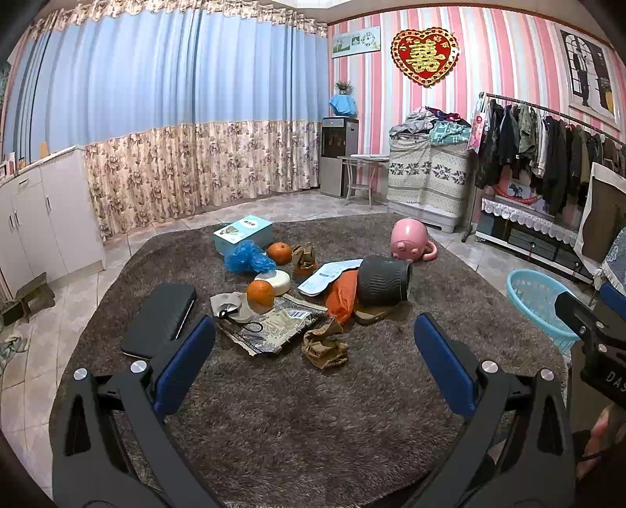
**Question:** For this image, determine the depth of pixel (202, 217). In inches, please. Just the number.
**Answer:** 88.5

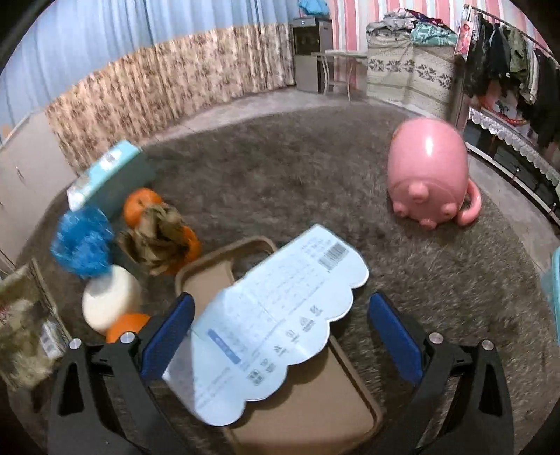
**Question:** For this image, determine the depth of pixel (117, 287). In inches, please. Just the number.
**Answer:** 4.8

